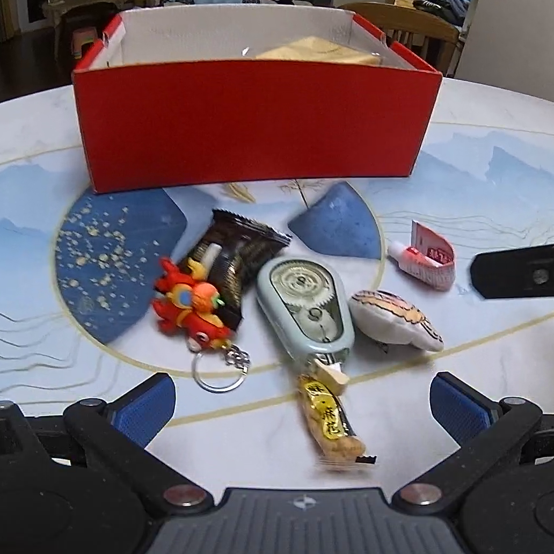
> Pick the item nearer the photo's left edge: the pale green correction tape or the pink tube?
the pale green correction tape
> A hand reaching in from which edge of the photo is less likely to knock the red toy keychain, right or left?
right
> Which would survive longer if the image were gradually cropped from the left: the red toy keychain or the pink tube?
the pink tube
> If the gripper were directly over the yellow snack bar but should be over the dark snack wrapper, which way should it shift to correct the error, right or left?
left
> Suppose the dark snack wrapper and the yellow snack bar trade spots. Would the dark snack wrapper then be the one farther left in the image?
no
